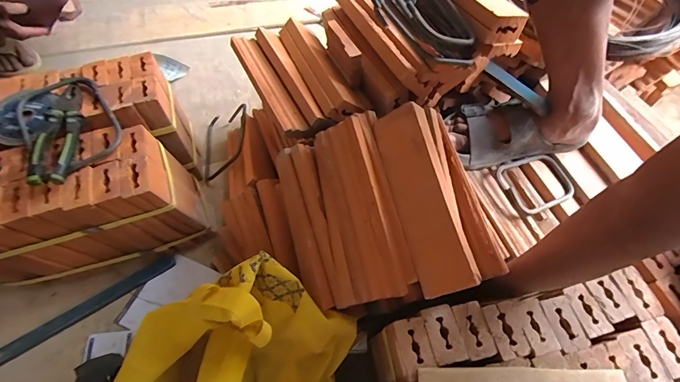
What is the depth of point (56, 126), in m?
0.491
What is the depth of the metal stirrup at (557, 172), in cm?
56.7
